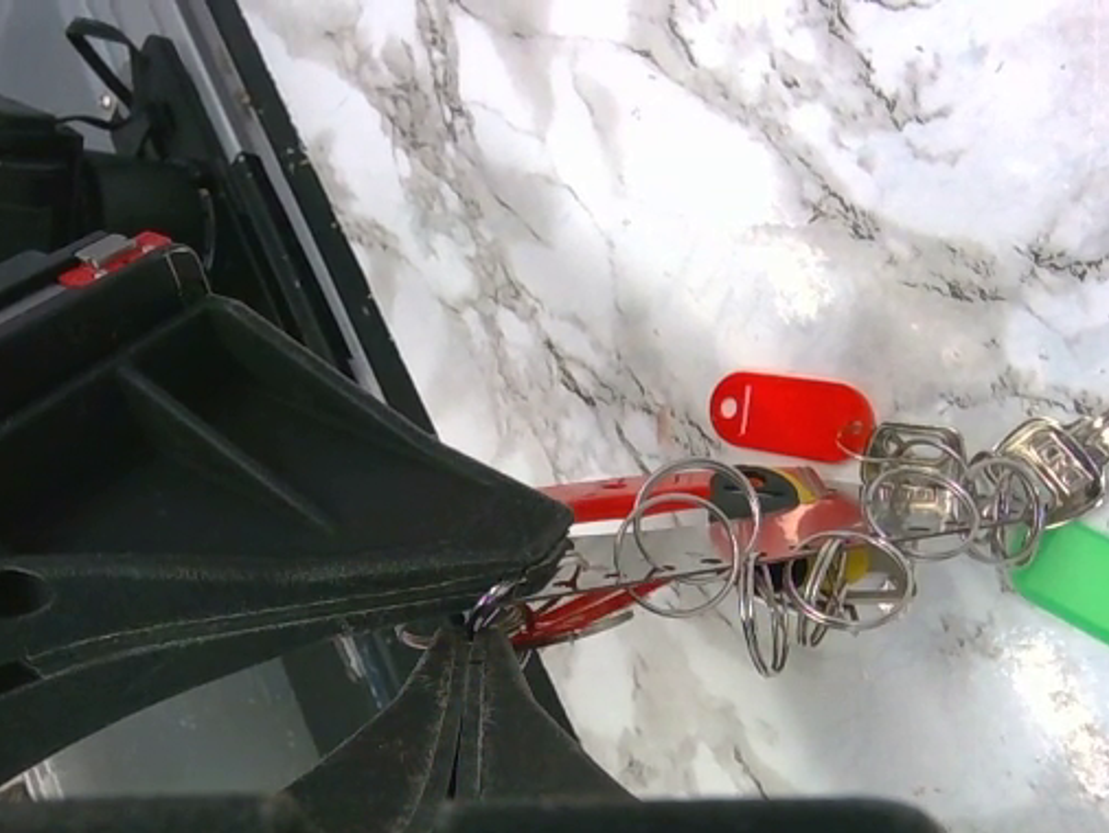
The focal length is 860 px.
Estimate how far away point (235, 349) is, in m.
0.156
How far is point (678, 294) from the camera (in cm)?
26.5
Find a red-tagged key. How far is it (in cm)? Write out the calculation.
Position in the image: (803, 417)
Opposite edges: (710, 404), (873, 427)
Size in the image = sqrt((873 - 710)^2 + (427 - 404)^2) = 165 px
Physical size: about 4.4 cm
Depth = focal length * physical size / size in the image = 860 * 4.4 / 165 = 22.9 cm
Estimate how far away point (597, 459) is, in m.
0.294
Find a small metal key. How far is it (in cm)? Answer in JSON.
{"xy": [1066, 454], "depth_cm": 20.0}
